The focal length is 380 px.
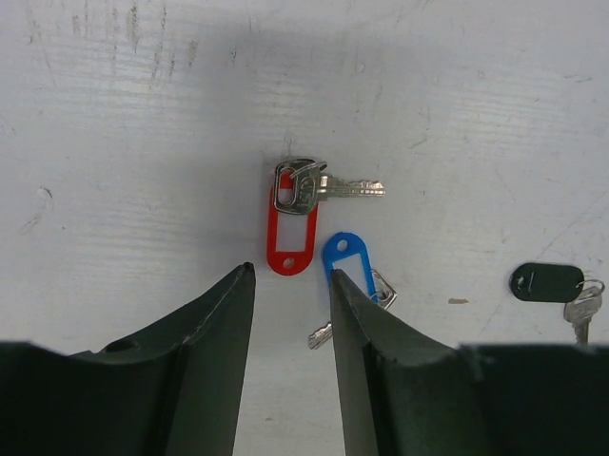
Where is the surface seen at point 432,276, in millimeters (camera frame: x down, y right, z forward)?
(23, 68, 196)

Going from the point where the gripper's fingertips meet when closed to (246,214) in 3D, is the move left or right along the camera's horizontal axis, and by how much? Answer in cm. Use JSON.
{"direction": "left", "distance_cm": 1.9}

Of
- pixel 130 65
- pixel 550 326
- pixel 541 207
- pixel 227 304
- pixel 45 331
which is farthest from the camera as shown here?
pixel 550 326

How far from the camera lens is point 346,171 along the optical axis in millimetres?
167

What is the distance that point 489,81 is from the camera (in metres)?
0.164

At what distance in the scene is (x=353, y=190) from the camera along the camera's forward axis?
169 millimetres

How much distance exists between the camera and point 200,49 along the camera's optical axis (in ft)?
0.455

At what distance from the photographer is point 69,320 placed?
0.544 ft

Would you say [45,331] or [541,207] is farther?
[541,207]

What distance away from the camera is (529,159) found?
182mm

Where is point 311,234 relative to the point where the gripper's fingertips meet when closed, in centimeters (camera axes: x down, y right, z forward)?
(-1.6, 0.9, 2.3)

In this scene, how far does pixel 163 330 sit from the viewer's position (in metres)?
0.085

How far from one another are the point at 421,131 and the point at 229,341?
0.122 m

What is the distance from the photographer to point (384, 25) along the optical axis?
0.148 meters

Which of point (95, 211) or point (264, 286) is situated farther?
point (264, 286)

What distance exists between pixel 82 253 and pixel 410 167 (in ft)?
0.487

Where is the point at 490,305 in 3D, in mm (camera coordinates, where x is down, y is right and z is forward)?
(41, 106, 210)

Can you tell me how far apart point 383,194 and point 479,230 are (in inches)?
2.31

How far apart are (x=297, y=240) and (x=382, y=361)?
0.371 feet

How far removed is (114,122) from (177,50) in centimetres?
3.6

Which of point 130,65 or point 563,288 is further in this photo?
point 563,288

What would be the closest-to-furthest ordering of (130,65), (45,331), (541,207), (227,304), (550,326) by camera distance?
(227,304), (130,65), (45,331), (541,207), (550,326)

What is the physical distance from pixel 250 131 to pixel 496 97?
0.111 metres

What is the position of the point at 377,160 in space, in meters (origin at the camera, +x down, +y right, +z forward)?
(-0.032, 0.033, 0.167)

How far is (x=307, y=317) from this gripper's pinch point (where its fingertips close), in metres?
0.049

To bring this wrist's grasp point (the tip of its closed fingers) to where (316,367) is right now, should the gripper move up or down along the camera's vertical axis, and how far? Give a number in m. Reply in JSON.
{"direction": "down", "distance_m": 0.056}

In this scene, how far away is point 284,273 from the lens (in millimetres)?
175
